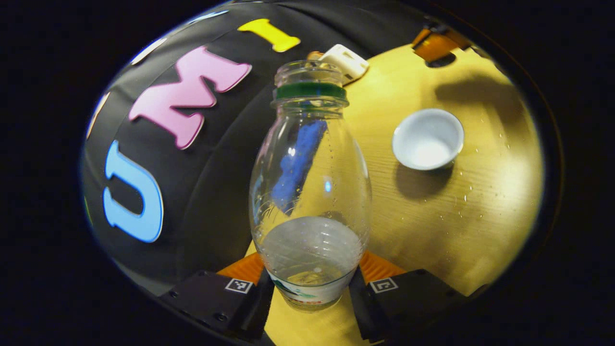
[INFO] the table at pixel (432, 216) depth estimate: 121 mm
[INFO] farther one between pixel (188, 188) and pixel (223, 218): pixel (223, 218)
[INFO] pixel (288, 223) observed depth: 72 mm
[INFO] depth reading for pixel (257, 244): 81 mm
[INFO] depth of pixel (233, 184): 413 mm
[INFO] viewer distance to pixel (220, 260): 418 mm
